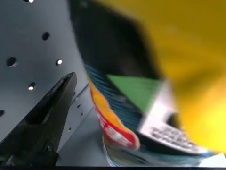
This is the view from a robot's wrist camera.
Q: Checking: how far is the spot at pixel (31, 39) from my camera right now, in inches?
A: Looks like 3.6 inches.
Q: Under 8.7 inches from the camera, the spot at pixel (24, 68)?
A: yes
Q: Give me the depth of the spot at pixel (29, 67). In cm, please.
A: Its depth is about 9.9 centimeters.
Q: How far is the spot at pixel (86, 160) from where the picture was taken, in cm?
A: About 18.1 centimeters from the camera.
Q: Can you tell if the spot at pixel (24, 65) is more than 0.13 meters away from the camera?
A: no
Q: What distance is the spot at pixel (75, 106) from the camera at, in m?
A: The camera is 0.172 meters from the spot at pixel (75, 106).
